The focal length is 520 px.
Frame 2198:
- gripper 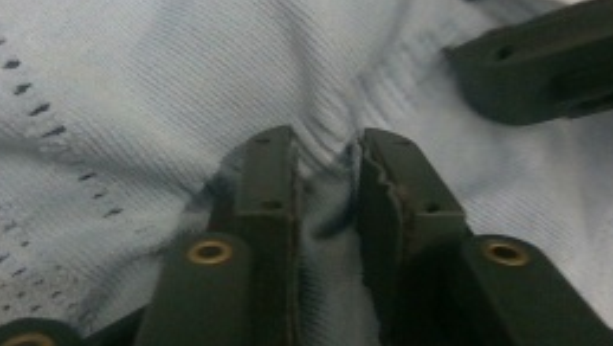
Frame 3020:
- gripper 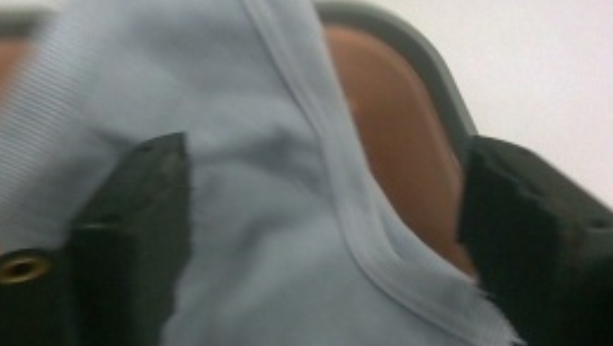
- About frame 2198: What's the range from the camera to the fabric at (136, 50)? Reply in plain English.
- The image puts the fabric at (136, 50) at a depth of 91mm.
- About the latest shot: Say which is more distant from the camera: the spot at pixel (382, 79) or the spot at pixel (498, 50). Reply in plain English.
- As for the spot at pixel (382, 79) and the spot at pixel (498, 50), the farther away is the spot at pixel (498, 50).
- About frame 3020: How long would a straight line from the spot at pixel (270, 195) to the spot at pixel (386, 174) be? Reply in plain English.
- Measured point to point, the spot at pixel (270, 195) and the spot at pixel (386, 174) are 93mm apart.
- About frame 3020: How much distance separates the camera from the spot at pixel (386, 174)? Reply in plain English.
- Measured from the camera, the spot at pixel (386, 174) is 232mm away.
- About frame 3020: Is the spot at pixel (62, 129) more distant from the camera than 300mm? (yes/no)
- No.
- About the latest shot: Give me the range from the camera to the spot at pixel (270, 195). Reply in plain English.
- The range from the camera to the spot at pixel (270, 195) is 152mm.
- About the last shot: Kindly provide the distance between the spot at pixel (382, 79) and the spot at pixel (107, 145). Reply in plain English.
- Between the spot at pixel (382, 79) and the spot at pixel (107, 145), the distance is 121mm.
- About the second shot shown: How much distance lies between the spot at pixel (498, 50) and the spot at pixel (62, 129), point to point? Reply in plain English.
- Measured point to point, the spot at pixel (498, 50) and the spot at pixel (62, 129) are 285mm apart.
